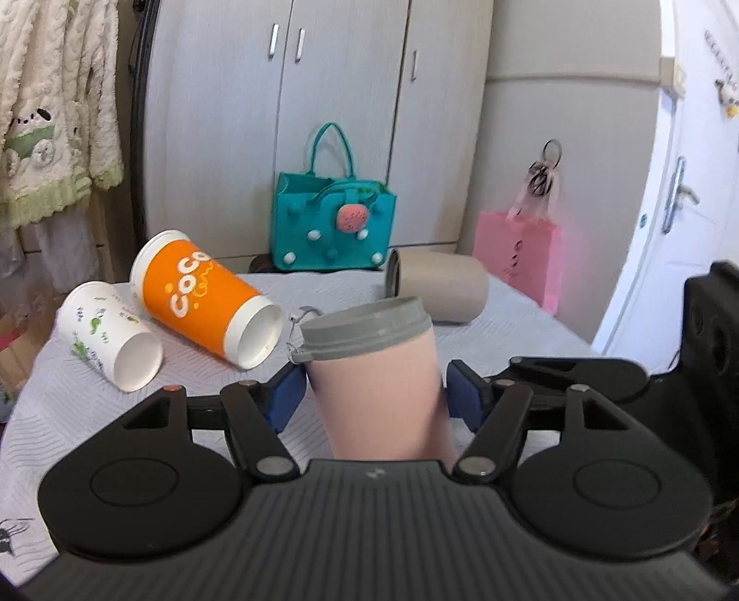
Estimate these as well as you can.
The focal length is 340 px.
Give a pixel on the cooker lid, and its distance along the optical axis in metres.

Cooker lid not visible.

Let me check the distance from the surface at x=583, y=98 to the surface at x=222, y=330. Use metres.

1.001 m.

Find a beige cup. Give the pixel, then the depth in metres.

x=439, y=287, 0.347 m

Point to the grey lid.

x=365, y=326

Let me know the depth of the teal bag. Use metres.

0.796 m.

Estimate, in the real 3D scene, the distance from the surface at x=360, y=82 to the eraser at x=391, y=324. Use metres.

Not found.

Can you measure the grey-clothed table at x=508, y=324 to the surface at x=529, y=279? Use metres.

0.560 m.

